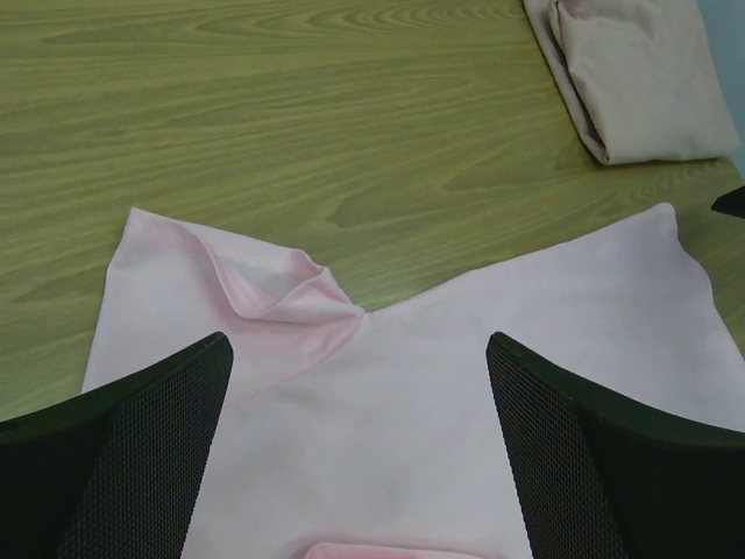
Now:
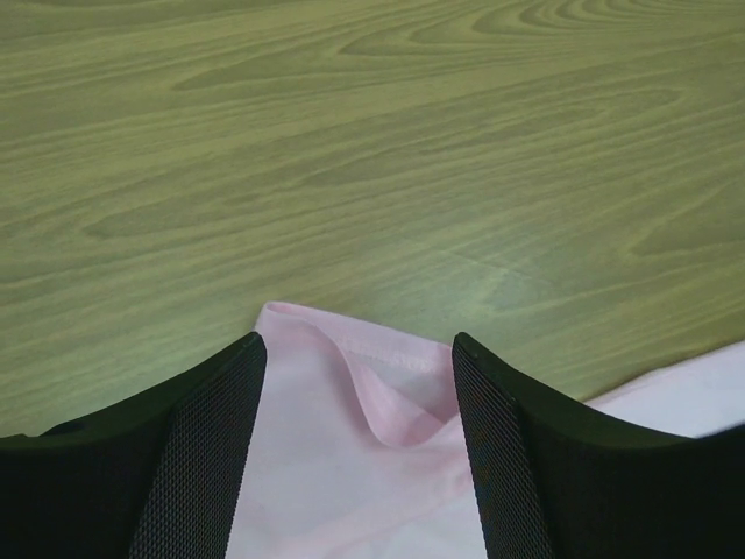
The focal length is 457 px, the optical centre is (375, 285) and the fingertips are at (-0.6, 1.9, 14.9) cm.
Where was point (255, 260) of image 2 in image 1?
[124, 181]
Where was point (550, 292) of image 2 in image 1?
[381, 214]
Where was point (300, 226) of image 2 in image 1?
[165, 157]
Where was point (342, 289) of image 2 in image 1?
[204, 206]
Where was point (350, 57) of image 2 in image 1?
[205, 33]
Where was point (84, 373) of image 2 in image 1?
out of view
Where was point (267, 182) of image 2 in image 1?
[133, 121]
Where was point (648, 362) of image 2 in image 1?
[463, 267]
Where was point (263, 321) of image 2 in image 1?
[132, 227]
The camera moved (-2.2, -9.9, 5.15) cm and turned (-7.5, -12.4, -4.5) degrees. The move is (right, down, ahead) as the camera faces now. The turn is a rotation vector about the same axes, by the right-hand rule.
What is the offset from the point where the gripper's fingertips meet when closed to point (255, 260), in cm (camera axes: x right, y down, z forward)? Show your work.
Same point in image 1: (124, 181)
Lens distortion: small
Without the rotation = (124, 181) rotated by (7.5, 12.4, 4.5) degrees = (244, 113)
Parallax in y = 113 − 260 = -147 px
Pixels from centre = 113 − 285 = -172 px
Depth = (focal length × move down − pixels from centre × move ahead) ÷ parallax = (457 × (-9.9) − (-172) × 5.15) ÷ (-147) = (-4524.3 − (-885.8)) ÷ (-147) = -3638.5 ÷ (-147) = 24.8 cm
Right of the camera = (x − centre x) × depth ÷ focal length = (255 − 375) × 24.8 ÷ 457 = -6.5 cm
Down from the camera = (y − centre y) × depth ÷ focal length = (260 − 285) × 24.8 ÷ 457 = -1.4 cm
From the fingertips = (right, down, depth) − fingertips = (-6.5, -1.4, 24.8) − (-0.6, 1.9, 14.9) = (-5.9, -3.3, 9.9) cm
Would the fingertips close on that exact spot? no
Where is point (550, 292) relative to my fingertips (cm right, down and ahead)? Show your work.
Same point in image 1: (381, 214)
Lens distortion: small
Without the rotation = (381, 214) rotated by (7.5, 12.4, 4.5) degrees = (492, 153)
Parallax in y = 153 − 292 = -139 px
Pixels from centre = 153 − 285 = -132 px
Depth = (focal length × move down − pixels from centre × move ahead) ÷ parallax = (457 × (-9.9) − (-132) × 5.15) ÷ (-139) = (-4524.3 − (-679.8)) ÷ (-139) = -3844.5 ÷ (-139) = 27.7 cm
Right of the camera = (x − centre x) × depth ÷ focal length = (550 − 375) × 27.7 ÷ 457 = 10.6 cm
Down from the camera = (y − centre y) × depth ÷ focal length = (292 − 285) × 27.7 ÷ 457 = 0.4 cm
From the fingertips = (right, down, depth) − fingertips = (10.6, 0.4, 27.7) − (-0.6, 1.9, 14.9) = (11.2, -1.5, 12.8) cm
Would the fingertips close on that exact spot? no
